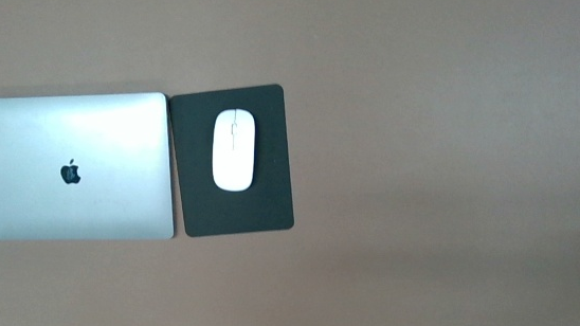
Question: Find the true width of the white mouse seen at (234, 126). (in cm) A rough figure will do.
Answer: 6 centimeters

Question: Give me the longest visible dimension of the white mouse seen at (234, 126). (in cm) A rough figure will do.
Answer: 11 centimeters

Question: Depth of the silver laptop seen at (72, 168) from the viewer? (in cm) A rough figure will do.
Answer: 61 centimeters

